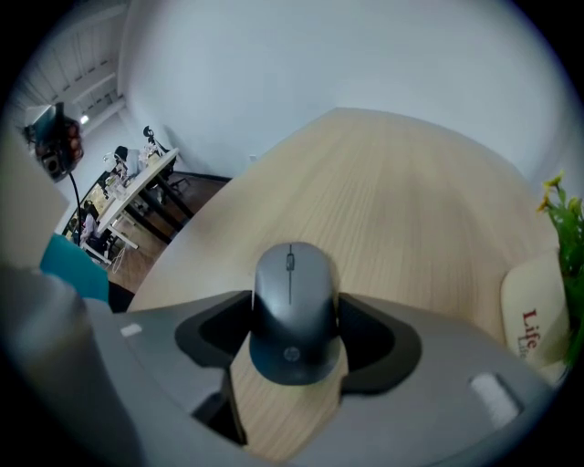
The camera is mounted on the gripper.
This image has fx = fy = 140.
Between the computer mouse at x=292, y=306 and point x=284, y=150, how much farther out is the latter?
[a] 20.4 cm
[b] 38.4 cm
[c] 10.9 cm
[a]
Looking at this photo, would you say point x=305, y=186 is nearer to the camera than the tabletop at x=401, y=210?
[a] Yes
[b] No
[b]
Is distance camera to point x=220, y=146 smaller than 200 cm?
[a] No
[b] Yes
[b]
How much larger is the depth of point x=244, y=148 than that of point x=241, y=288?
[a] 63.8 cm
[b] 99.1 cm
[b]
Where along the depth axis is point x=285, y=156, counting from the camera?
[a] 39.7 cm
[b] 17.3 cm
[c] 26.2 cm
[c]
